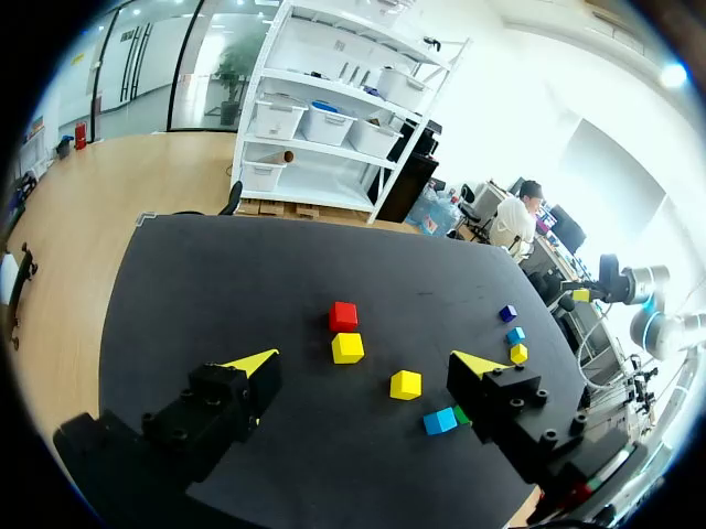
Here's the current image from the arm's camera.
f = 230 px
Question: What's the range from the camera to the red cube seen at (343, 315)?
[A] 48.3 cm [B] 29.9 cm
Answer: B

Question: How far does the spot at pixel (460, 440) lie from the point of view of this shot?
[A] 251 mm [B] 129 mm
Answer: A

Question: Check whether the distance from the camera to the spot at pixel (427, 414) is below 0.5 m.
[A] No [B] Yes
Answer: B

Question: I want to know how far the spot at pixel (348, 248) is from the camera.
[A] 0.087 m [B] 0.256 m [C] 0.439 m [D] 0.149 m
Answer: C

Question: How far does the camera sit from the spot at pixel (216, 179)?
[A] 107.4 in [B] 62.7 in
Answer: B

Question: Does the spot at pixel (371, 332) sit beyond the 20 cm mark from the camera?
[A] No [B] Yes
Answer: B

